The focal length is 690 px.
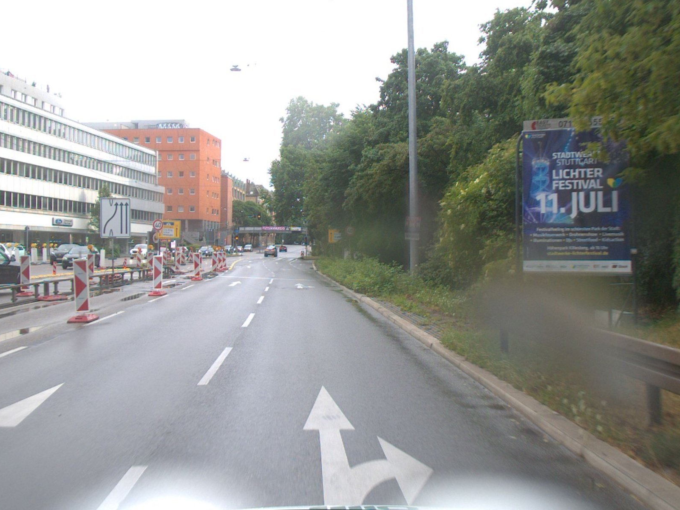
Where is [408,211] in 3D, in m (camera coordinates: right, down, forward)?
(3.07, -1.88, 30.64)

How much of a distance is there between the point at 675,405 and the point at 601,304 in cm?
1090

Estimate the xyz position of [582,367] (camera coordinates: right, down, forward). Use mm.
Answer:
(2624, 1164, 7483)

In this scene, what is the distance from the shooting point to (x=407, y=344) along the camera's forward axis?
11607 millimetres

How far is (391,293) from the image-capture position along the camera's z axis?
21.9 metres

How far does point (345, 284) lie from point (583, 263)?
18.6 metres

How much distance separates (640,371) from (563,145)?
740cm

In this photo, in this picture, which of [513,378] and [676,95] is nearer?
[676,95]

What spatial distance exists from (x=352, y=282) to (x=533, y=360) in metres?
19.0

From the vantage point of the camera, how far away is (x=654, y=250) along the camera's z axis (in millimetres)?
14649

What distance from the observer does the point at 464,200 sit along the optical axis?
1801 cm

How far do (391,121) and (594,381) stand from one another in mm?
31929

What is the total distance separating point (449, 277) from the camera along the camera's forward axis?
2396 centimetres

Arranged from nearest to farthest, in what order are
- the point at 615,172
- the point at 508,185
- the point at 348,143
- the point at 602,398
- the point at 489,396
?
1. the point at 602,398
2. the point at 489,396
3. the point at 615,172
4. the point at 508,185
5. the point at 348,143

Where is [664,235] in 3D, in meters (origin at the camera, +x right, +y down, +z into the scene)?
(6.95, -0.40, 14.80)

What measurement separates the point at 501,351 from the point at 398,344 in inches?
112

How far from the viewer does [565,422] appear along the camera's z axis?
5.96 meters

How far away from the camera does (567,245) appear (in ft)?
39.4

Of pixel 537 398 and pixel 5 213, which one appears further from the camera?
pixel 5 213

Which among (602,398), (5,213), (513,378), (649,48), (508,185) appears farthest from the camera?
(5,213)

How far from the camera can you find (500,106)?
2349 cm

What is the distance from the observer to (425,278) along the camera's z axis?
81.9 ft

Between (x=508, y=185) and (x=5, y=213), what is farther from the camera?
(x=5, y=213)
